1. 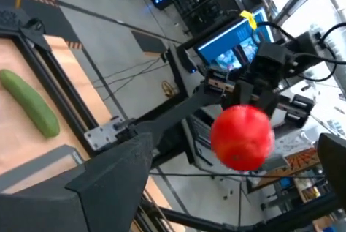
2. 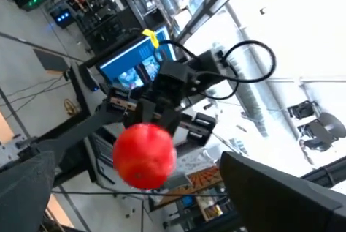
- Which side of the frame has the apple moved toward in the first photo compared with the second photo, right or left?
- Right
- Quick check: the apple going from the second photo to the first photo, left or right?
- Right
